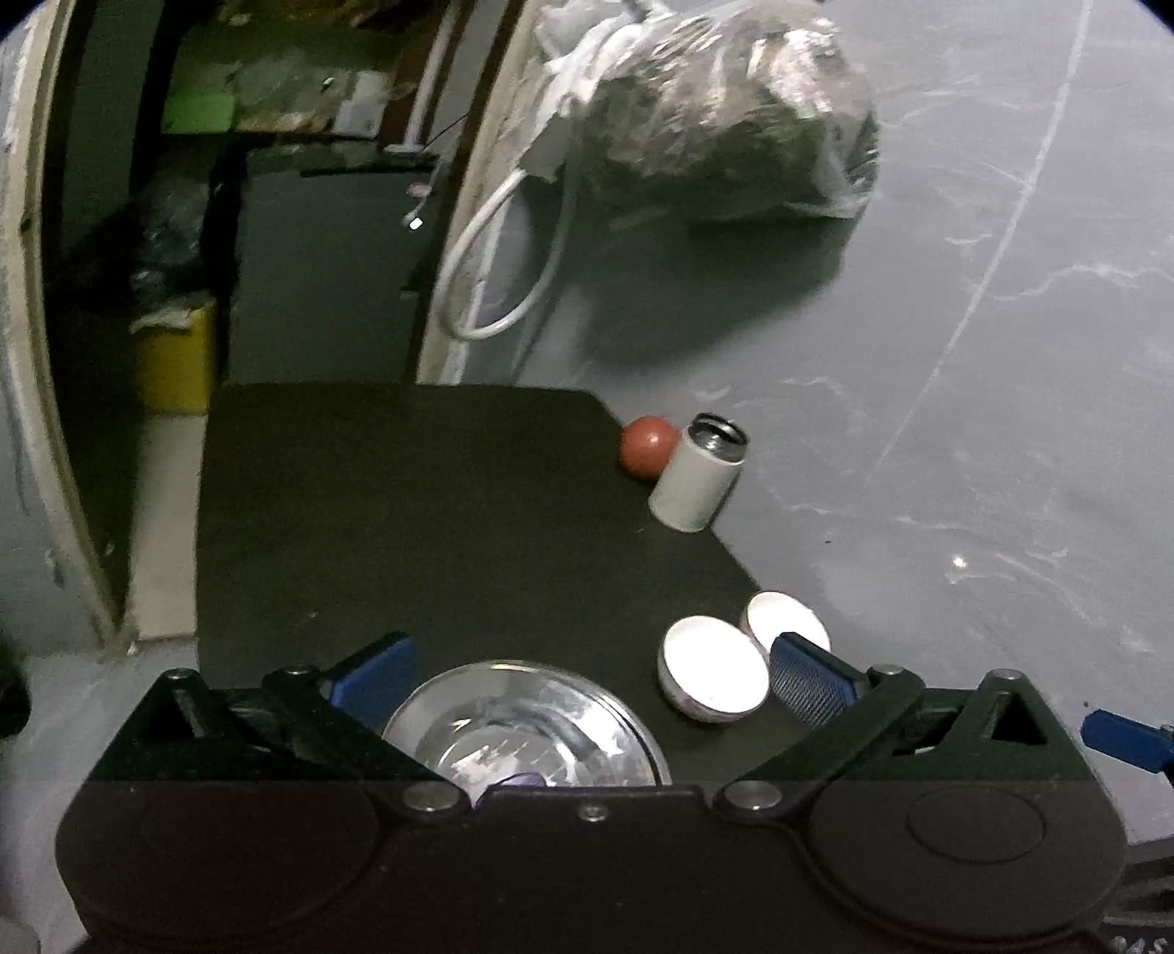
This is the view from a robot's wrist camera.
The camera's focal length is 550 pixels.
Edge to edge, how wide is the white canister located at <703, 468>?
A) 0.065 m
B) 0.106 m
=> A
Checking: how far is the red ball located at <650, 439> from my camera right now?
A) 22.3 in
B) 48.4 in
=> A
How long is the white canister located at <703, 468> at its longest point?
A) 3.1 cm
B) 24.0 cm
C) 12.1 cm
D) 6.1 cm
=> C
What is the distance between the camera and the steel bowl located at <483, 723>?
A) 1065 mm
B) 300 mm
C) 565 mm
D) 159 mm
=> B
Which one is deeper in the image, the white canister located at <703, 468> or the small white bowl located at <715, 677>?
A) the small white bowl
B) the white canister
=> B
